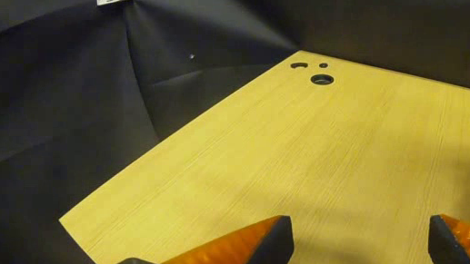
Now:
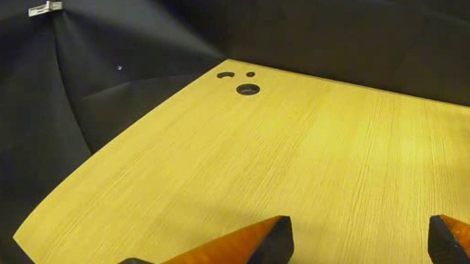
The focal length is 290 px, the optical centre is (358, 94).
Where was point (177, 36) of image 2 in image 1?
[251, 27]
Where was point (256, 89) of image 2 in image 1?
[330, 79]
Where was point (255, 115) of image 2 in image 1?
[330, 104]
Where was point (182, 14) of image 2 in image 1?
[256, 5]
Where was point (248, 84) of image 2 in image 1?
[322, 75]
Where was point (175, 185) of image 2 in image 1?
[249, 167]
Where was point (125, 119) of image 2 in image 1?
[194, 105]
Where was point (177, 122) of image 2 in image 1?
[253, 108]
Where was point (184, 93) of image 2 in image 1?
[258, 82]
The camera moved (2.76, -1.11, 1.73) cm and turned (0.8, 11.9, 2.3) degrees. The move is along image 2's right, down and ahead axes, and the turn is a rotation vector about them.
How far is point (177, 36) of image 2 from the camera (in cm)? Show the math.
Match in image 1: (251, 27)
Lens distortion: too large to triangulate
Depth ≈ 63.5 cm
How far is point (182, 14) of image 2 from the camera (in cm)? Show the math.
Match in image 1: (256, 5)
Lens distortion: too large to triangulate
Depth ≈ 60.8 cm
